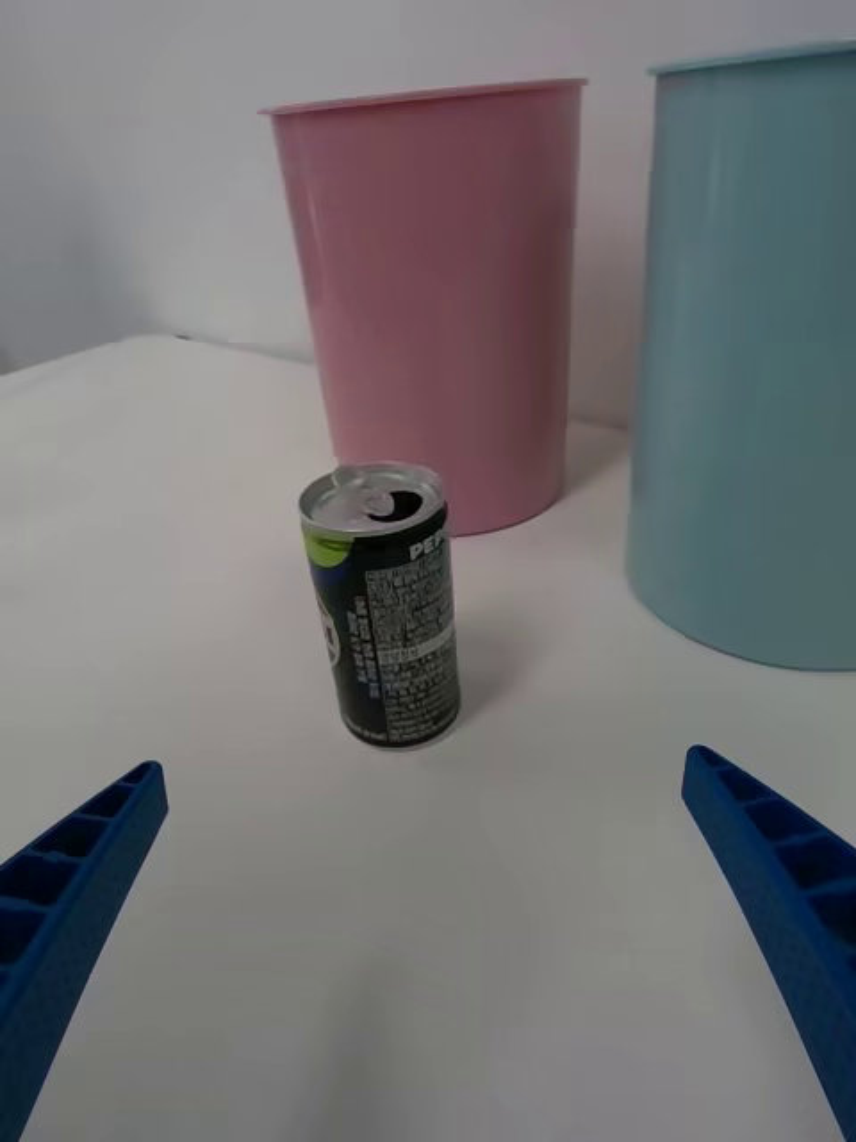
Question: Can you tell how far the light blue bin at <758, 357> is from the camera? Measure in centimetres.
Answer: 24.1 cm

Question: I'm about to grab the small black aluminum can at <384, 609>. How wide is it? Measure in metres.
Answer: 0.048 m

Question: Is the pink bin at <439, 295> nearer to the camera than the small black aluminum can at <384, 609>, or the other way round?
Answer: The small black aluminum can

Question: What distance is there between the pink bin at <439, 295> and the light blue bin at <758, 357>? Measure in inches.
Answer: 6.3 in

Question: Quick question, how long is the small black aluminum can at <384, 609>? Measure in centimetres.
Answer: 11.2 cm

